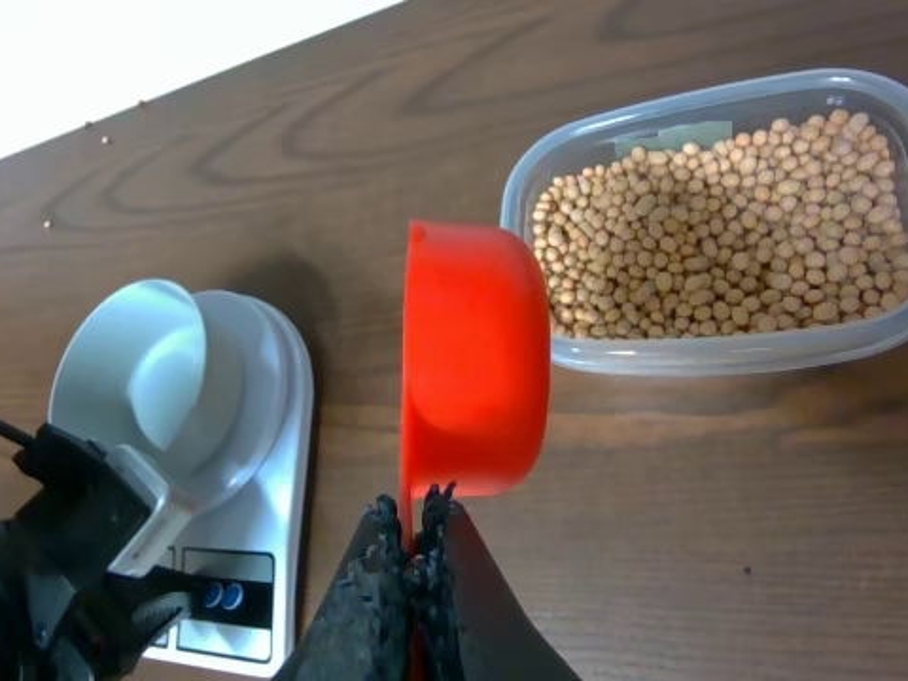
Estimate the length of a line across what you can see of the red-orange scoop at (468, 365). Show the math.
Physical size ≈ 2.3 cm
Endpoints: (404, 364), (548, 368)
Size in pixels = √((548 - 404)² + (368 - 364)²) = 144 px
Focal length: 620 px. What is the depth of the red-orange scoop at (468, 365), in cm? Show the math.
Distance = focal length × physical size / size in pixels = 620 × 2.3 / 144 = 9.9 cm
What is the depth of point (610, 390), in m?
0.30
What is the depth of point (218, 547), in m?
0.35
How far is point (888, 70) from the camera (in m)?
0.30
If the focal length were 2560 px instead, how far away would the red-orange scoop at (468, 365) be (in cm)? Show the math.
Distance = focal length × physical size / size in pixels = 2560 × 2.3 / 144 = 40.9 cm
